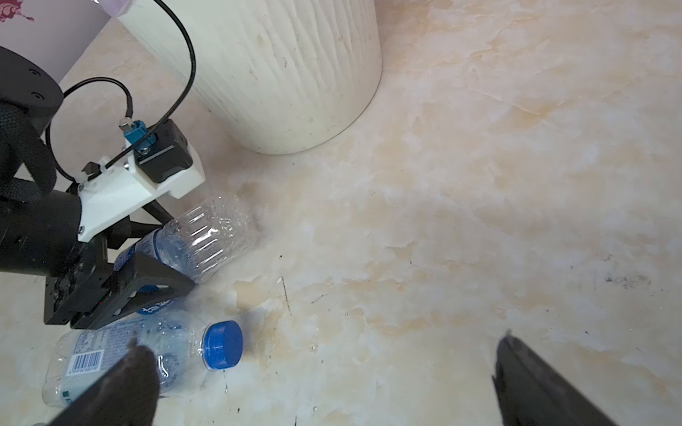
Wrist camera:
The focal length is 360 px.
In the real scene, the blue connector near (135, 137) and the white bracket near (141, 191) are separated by 4 cm, point to point.
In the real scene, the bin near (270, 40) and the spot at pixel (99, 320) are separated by 23 cm, point to point.
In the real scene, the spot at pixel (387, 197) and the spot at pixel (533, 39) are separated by 23 cm, point to point.
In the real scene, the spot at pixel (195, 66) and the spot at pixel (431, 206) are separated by 23 cm, point to point.
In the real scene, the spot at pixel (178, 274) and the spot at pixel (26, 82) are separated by 17 cm, point to point.
